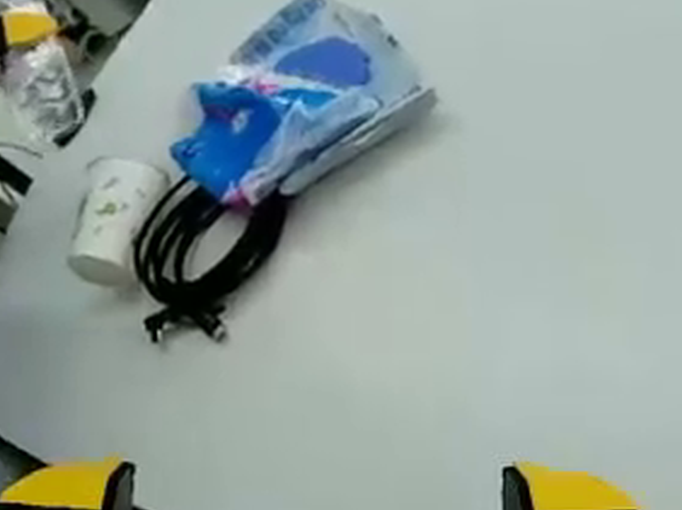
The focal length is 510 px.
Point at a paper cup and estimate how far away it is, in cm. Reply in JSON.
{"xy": [114, 218], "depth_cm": 33.2}
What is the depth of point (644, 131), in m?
0.202
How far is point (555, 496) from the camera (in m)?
0.080
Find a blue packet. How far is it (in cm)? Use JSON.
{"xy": [298, 105], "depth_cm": 26.6}
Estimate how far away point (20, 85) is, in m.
0.311
